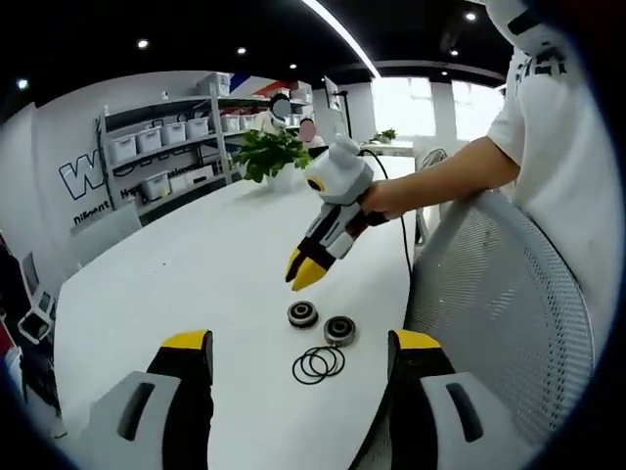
depth of the spot at <348, 365>: 22 cm.
measured depth of the spot at <307, 171>: 25 cm.
lens-to-spot at <368, 220> distance: 29 cm.
